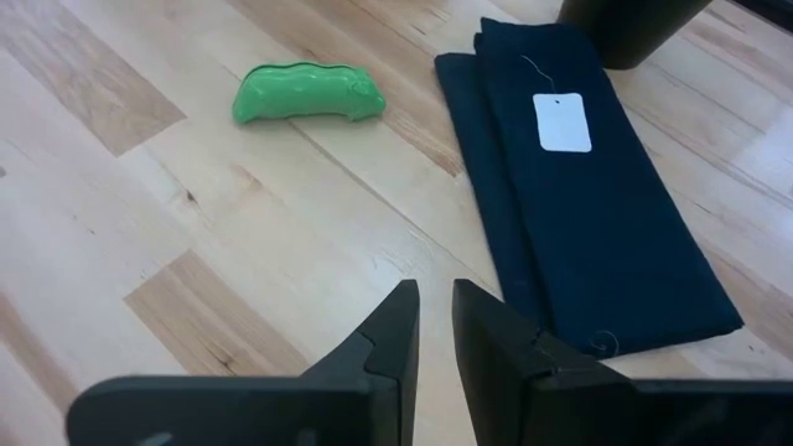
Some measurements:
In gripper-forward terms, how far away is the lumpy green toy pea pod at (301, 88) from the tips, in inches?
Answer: Estimated 6.2 in.
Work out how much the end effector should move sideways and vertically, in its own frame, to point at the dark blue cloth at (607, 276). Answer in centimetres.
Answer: The in-plane displacement from the gripper axis to the dark blue cloth at (607, 276) amounts to 10.8 cm right and 5.1 cm down.
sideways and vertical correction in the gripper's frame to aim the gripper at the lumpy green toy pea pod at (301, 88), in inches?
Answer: The alignment correction needed for the lumpy green toy pea pod at (301, 88) in the gripper's own frame is 2.7 in left and 1.9 in up.
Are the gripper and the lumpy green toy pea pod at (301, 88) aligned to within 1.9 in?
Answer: No.
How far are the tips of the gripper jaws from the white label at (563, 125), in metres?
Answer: 0.218 m, roughly.
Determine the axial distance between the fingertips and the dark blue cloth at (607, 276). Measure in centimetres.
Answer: The dark blue cloth at (607, 276) is 10.8 cm ahead.
